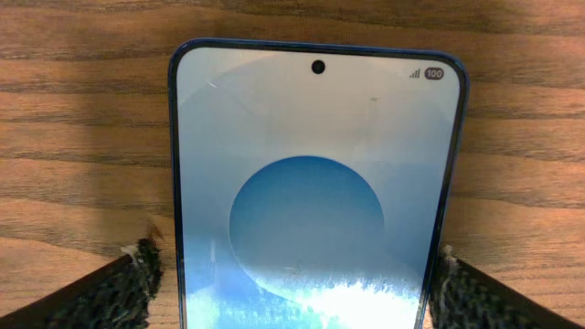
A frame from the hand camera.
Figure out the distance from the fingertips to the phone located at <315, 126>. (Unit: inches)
1.9
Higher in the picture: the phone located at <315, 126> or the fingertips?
the phone located at <315, 126>
